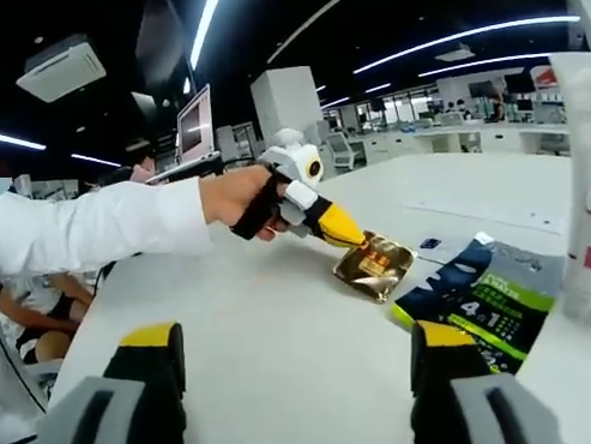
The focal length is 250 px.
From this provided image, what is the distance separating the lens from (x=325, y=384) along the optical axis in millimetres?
139

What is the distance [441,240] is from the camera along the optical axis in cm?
26.6

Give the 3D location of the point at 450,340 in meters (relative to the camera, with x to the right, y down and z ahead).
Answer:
(0.063, 0.049, 0.081)

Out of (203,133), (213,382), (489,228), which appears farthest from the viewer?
(203,133)

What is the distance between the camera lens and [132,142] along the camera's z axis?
4.323 m

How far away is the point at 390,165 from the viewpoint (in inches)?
31.97

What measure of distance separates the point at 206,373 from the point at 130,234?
17.4 cm

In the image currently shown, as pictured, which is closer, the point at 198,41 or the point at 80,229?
the point at 80,229

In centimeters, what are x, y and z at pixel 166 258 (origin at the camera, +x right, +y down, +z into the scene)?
(-26.5, 7.6, 46.6)

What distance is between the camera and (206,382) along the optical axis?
0.518ft

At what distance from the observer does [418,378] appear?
0.074m

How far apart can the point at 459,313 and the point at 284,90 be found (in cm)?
482.6

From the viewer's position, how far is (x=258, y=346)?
0.624 ft

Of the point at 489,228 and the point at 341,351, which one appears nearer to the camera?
the point at 341,351

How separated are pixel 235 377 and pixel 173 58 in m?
0.876

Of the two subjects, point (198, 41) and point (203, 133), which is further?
point (198, 41)

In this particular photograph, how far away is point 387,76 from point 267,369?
5.684m

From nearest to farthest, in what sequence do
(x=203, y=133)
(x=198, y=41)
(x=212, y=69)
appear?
1. (x=203, y=133)
2. (x=198, y=41)
3. (x=212, y=69)

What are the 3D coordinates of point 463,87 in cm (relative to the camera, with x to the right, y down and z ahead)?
(329.0, -262.6, 360.8)

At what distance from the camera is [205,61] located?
10.721 ft

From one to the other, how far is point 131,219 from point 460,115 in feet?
12.192

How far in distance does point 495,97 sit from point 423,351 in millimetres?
5309

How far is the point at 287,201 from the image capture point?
27.3 cm
